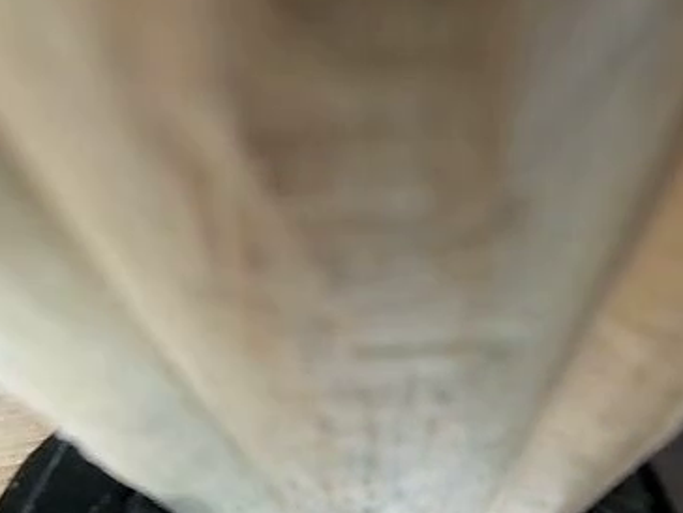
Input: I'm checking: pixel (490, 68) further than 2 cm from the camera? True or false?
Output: True.
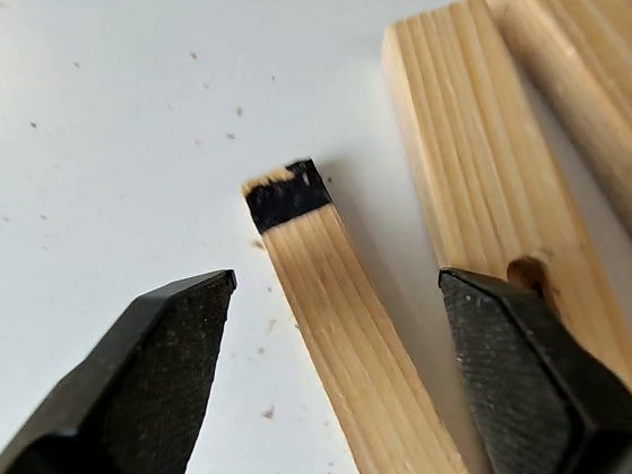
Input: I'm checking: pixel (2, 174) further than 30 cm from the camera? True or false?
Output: False.
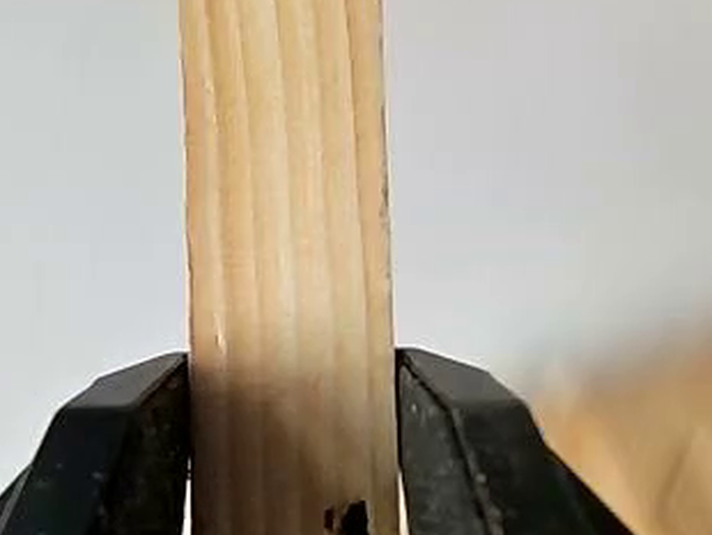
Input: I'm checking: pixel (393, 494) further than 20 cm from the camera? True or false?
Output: False.
